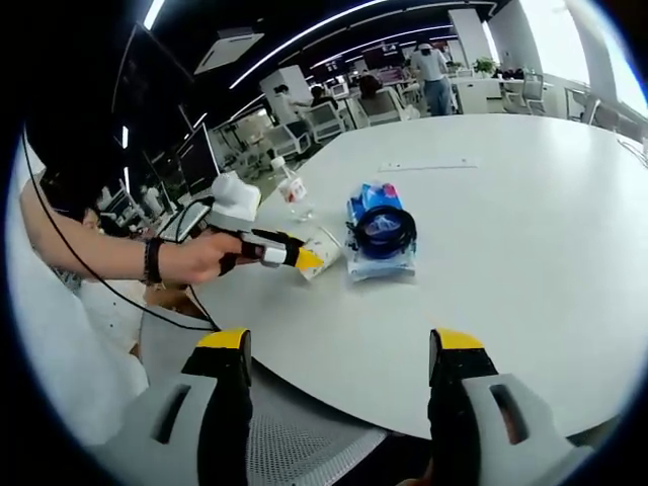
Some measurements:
the cup at 322,247 to pixel 492,327 dist	28.1 centimeters
pixel 358,383 to pixel 376,286 dist	14.9 centimeters
pixel 329,63 to pixel 413,290 dist	393.8 centimeters
pixel 355,222 to pixel 433,169 dist	27.6 centimeters
